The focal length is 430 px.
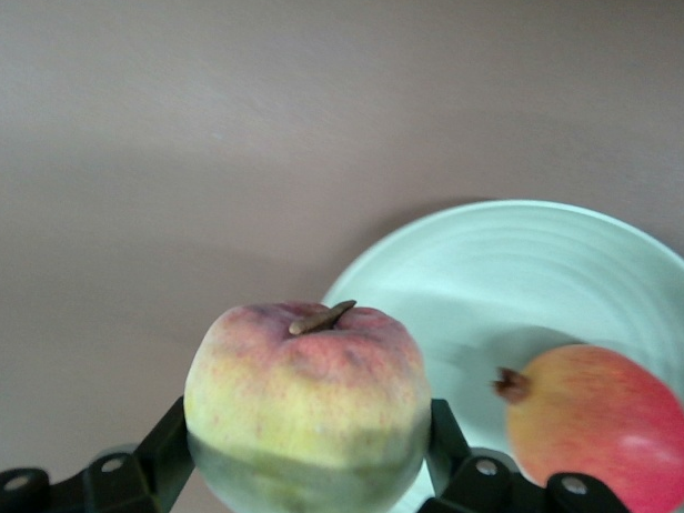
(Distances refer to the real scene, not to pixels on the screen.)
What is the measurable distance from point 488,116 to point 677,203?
10.6 centimetres

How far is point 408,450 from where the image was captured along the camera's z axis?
0.391ft

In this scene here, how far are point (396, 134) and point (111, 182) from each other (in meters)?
0.184

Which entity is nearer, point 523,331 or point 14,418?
point 523,331

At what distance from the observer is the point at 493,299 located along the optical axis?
23.8 cm

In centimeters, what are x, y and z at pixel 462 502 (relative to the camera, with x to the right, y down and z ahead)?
(2.6, 5.4, 9.3)

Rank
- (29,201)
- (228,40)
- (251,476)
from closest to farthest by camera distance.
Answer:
1. (251,476)
2. (228,40)
3. (29,201)

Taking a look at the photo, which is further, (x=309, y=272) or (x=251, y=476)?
(x=309, y=272)

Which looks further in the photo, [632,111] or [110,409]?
[110,409]

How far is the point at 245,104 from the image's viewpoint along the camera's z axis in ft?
0.821

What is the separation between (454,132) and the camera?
0.757 ft

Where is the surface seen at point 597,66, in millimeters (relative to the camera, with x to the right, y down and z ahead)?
(129, -96, 213)

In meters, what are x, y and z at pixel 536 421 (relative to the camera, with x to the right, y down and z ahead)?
(0.087, 0.074, 0.190)

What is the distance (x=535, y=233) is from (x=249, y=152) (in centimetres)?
16.7

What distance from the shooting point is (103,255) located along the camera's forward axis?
0.937 ft

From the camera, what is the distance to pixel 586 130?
8.60 inches

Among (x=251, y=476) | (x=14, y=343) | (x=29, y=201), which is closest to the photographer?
(x=251, y=476)

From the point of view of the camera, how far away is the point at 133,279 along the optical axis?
0.932ft

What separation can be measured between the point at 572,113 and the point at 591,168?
1.17 inches

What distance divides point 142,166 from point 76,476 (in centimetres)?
20.3

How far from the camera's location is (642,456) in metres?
0.169

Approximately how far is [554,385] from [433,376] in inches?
2.94

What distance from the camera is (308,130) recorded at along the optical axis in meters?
0.246
